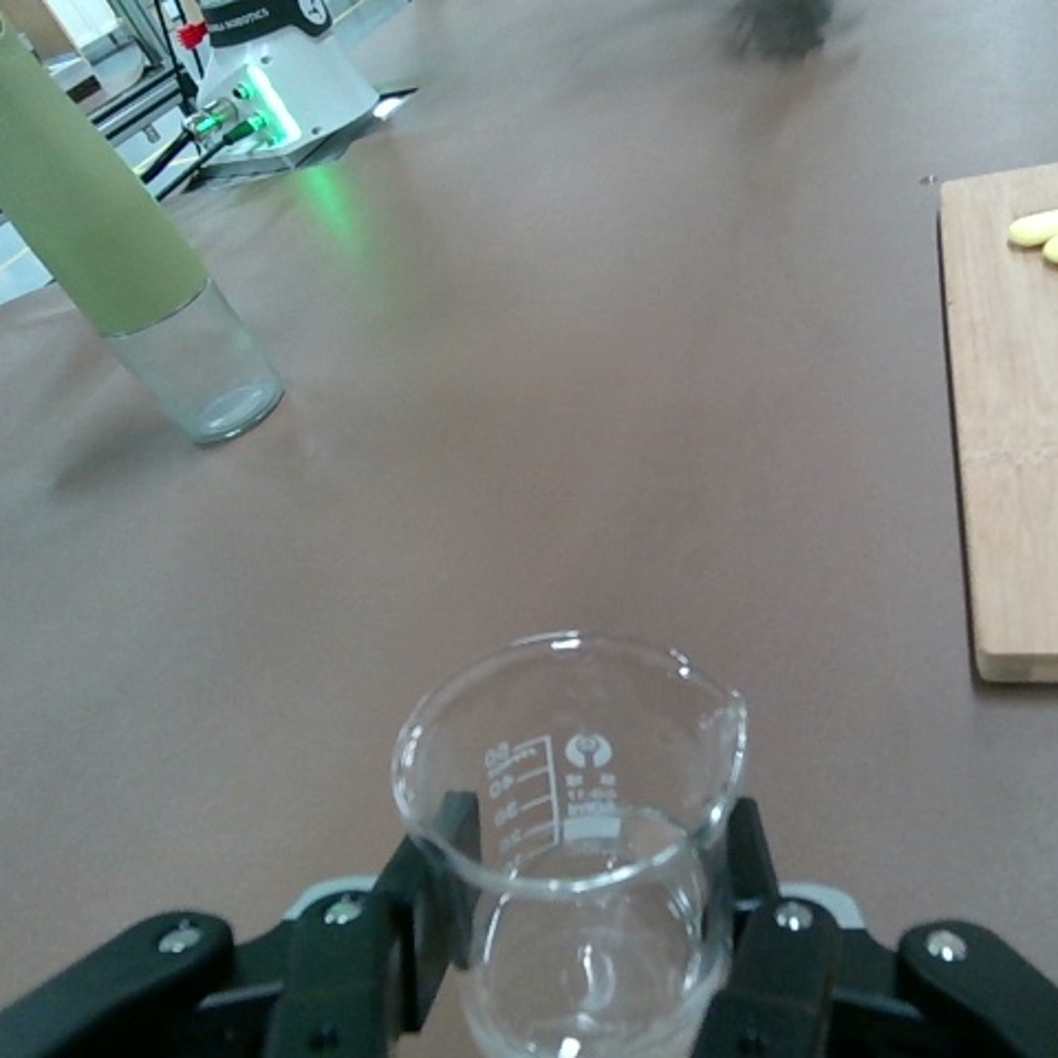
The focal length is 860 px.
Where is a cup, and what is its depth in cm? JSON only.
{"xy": [596, 750], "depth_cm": 16.7}
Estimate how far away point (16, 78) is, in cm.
41.2
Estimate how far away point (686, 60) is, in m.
0.810
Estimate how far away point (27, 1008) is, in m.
0.097
